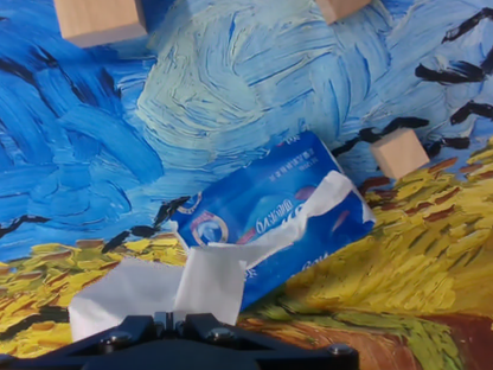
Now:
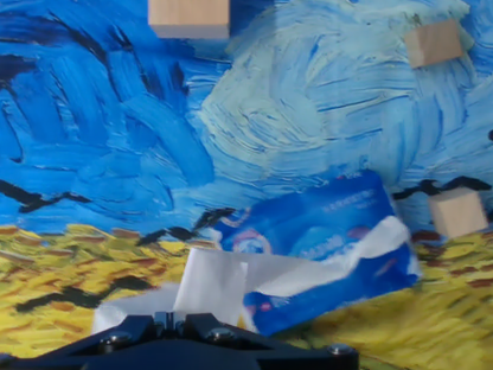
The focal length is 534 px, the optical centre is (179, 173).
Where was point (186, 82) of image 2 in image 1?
[117, 85]
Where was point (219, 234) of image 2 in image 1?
[175, 223]
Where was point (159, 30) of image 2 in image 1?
[76, 41]
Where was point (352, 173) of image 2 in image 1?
[292, 138]
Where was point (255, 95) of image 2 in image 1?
[185, 83]
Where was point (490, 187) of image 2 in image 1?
[427, 122]
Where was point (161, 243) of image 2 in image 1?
[127, 245]
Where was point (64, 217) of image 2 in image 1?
[27, 240]
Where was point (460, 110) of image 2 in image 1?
[383, 55]
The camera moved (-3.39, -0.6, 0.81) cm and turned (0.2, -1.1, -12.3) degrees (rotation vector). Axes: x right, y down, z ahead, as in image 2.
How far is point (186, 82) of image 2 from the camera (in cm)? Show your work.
In image 1: (117, 85)
Lens distortion: small
With the camera's turn undone = (117, 85) rotated by (-0.2, 1.1, 12.3) degrees = (147, 77)
Parallax in x = 147 - 186 = -39 px
Pixels from centre = 147 - 179 = -32 px
Depth = (focal length * move right - pixels from centre * move ahead) / parallax = (534 * (-3.39) - (-32) * 0.81) / (-39) = (-1810.26 - (-25.92)) / (-39) = -1784.34 / (-39) = 45.8 cm
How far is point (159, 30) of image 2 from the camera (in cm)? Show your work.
In image 1: (76, 41)
Lens distortion: small
With the camera's turn undone = (76, 41) rotated by (-0.2, 1.1, 12.3) degrees = (117, 26)
Parallax in x = 117 - 159 = -42 px
Pixels from centre = 117 - 179 = -62 px
Depth = (focal length * move right - pixels from centre * move ahead) / parallax = (534 * (-3.39) - (-62) * 0.81) / (-42) = (-1810.26 - (-50.22)) / (-42) = -1760.04 / (-42) = 41.9 cm
